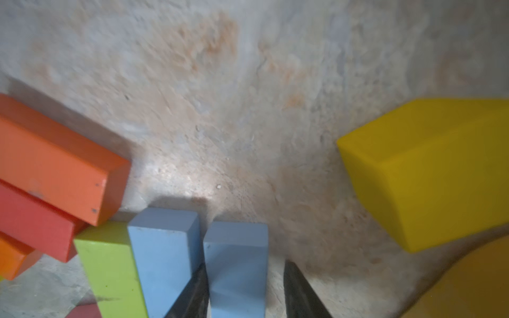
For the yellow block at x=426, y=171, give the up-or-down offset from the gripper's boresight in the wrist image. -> up: 6.7 cm
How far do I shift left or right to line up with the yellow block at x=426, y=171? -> right: 4.4 cm
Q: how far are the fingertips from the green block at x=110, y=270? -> 7.2 cm
